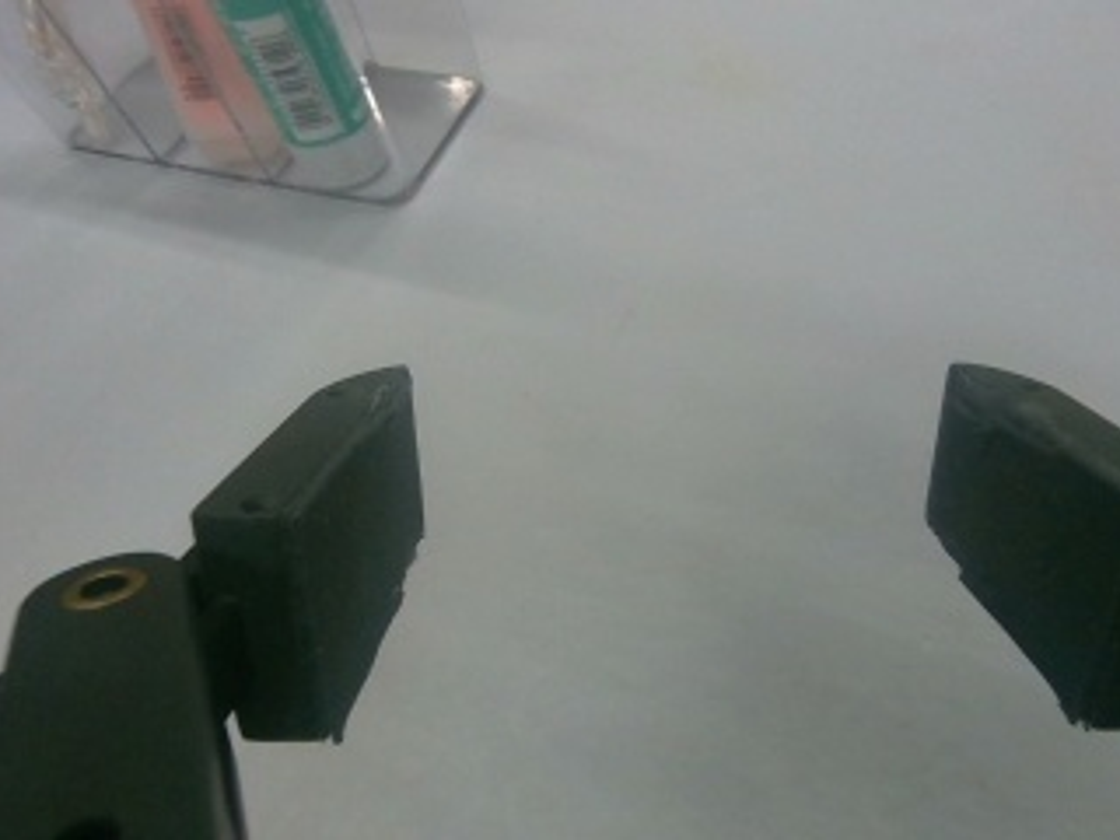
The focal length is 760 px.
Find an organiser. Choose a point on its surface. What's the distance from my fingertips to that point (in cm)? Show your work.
Where the fingertips would meet: pixel (682, 464), depth ~ 11.2 cm
Organiser: pixel (306, 96), depth ~ 18.5 cm
Forward = object depth - fingertip depth = 18.5 - 11.2 = 7.3 cm
Right of the fingertips ~ -8.6 cm
Down from the fingertips ~ -8.6 cm
Distance = sqrt(forward**2 + right**2 + down**2) = sqrt(7.3**2 + (-8.6)**2 + (-8.6)**2) = 14.2 cm
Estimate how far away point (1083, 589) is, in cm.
7.5
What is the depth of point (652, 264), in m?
0.192
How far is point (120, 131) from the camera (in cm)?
22.3
